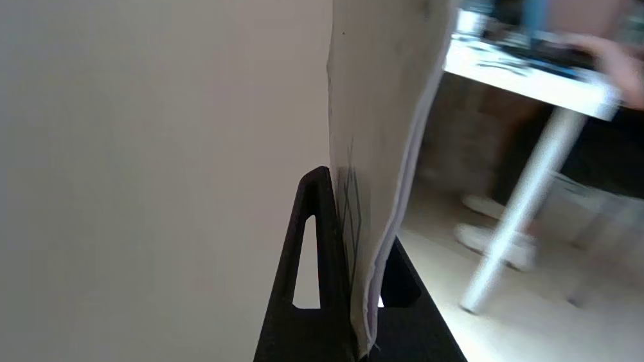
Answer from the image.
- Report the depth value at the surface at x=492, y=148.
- Around 173.9 centimetres.
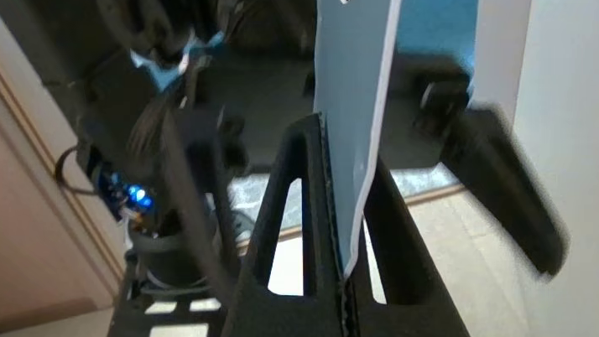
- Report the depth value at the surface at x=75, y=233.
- Around 105.4 centimetres.
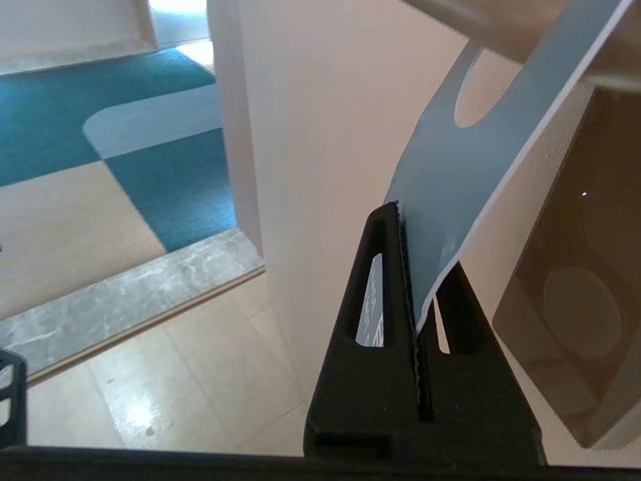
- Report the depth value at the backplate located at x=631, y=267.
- Around 13.5 centimetres.
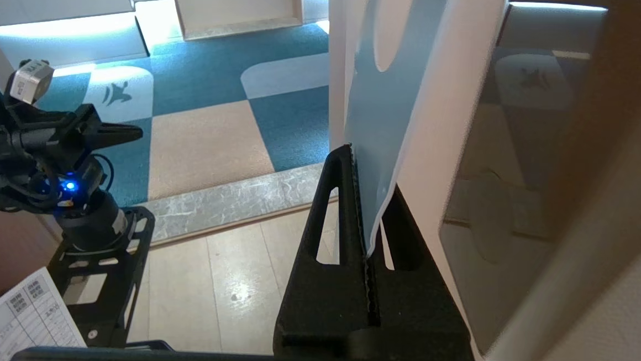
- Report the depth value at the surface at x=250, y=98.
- Around 209.0 centimetres.
